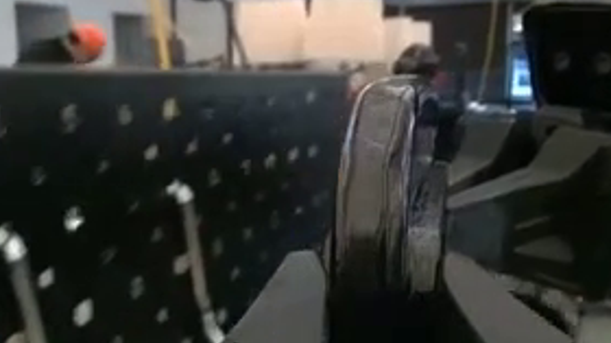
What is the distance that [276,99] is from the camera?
0.319 m

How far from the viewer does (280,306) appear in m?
0.084

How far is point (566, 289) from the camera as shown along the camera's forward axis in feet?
0.795

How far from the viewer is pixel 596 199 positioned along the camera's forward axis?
0.784 feet

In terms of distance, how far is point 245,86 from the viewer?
29.3 centimetres

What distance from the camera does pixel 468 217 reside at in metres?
0.223

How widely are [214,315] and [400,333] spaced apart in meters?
0.176

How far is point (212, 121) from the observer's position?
269mm

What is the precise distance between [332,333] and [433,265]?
0.054 ft

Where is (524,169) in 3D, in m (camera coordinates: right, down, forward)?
(0.076, -0.001, 0.243)

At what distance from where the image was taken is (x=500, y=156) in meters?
0.268

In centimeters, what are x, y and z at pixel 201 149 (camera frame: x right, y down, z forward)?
(-3.8, -0.8, 25.9)

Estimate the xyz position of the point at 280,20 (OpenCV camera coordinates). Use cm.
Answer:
(-8.0, -48.6, 228.2)

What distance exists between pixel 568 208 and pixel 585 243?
0.62 inches

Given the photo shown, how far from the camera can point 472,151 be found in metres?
0.282
